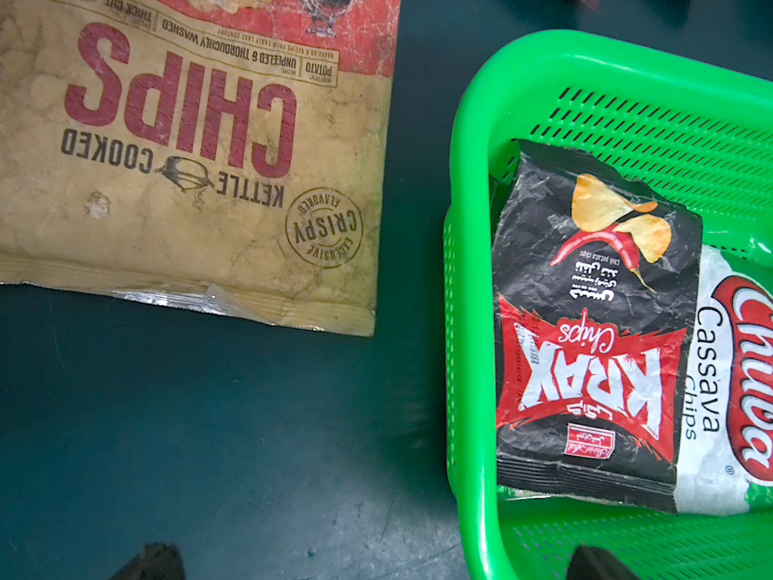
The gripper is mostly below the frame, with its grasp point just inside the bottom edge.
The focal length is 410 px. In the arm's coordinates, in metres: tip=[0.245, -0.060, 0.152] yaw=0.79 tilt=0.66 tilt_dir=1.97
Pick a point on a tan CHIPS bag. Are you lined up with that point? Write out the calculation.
Tan CHIPS bag: pixel (171, 132)
Going straight down, the gripper lands at: (305, 471)
Error right in the picture: about -0.074 m
Error up in the picture: about 0.166 m
Picture right, in the arm's axes = (cos(yaw), sin(yaw)) = (cos(0.79), sin(0.79)) = (0.704, 0.710)
Picture up, in the arm's axes = (-sin(yaw), cos(yaw)) = (-0.710, 0.704)
Move = error right * picture right + error up * picture up = -0.074 * (0.704, 0.710) + 0.166 * (-0.710, 0.704) = (-0.170, 0.064) m
New position = tip + move = (0.245, -0.060) + (-0.170, 0.064) = (0.075, 0.004) m
Distance to move = sqrt((-0.170)^2 + 0.064^2) = 0.182 m
Lined up (within 0.02 m)? 0.182 >= 0.02, so no
